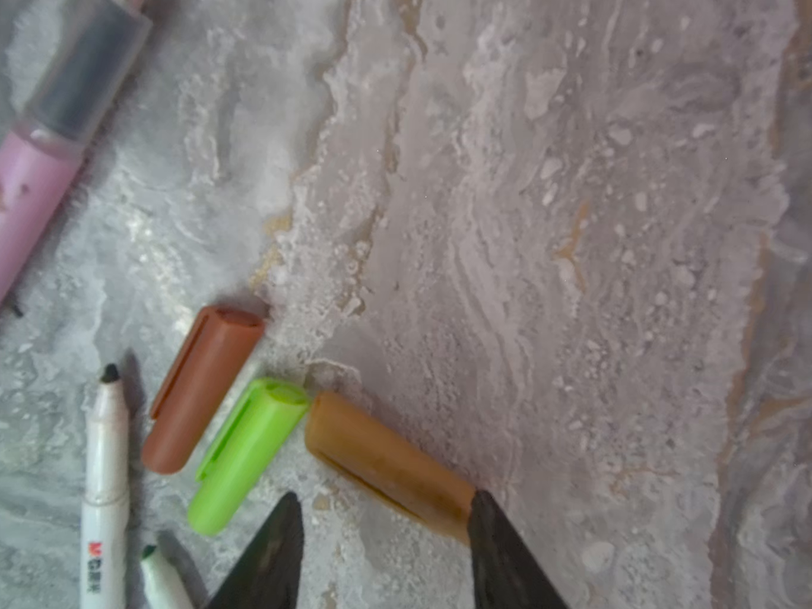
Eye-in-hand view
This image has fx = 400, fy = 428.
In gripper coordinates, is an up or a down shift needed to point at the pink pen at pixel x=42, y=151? Up.
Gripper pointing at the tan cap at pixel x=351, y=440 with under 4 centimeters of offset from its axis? Yes.
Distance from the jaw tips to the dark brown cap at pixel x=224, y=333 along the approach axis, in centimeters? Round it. 1 centimeter.
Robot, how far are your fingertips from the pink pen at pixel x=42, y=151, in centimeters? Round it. 10 centimeters.
